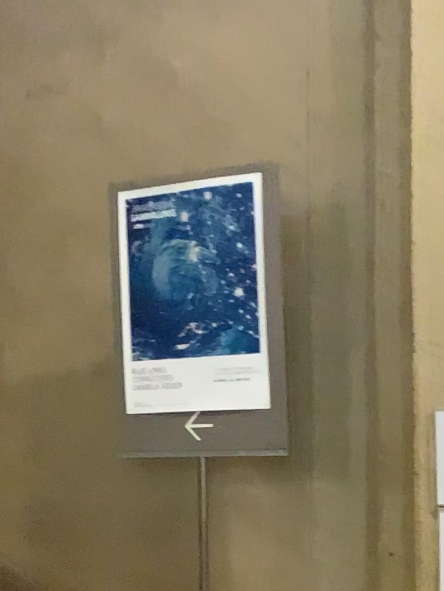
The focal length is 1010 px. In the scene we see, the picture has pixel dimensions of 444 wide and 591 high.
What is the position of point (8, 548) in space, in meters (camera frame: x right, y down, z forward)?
(-0.72, 0.86, 3.40)

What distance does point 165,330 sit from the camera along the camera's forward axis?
8.71ft

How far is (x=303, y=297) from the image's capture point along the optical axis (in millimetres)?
2808

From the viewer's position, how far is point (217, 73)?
10.1ft

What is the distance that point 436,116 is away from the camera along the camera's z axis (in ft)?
7.35

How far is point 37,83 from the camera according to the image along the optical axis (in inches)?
140

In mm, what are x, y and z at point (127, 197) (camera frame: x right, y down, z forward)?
(-247, -256, 2734)

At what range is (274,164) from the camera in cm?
291

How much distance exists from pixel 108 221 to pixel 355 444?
3.80 ft

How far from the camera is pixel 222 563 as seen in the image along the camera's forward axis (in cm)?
288

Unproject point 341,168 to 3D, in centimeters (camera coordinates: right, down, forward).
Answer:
(33, -34, 278)

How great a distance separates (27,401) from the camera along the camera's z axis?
135 inches

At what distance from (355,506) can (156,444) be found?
55 cm

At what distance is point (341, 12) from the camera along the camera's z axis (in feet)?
9.33
